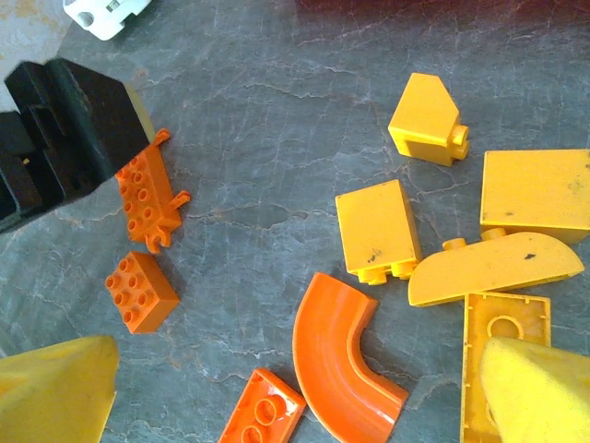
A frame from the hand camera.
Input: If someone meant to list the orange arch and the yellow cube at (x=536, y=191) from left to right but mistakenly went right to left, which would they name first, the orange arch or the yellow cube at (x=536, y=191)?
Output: the yellow cube
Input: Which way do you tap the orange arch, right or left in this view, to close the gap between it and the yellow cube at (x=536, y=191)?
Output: right
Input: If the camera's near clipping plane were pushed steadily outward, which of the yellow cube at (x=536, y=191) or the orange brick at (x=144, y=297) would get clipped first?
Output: the yellow cube
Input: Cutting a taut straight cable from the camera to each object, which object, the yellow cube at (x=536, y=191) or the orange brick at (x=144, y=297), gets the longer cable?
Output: the orange brick
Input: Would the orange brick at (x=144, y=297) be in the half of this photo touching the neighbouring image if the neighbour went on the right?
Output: no
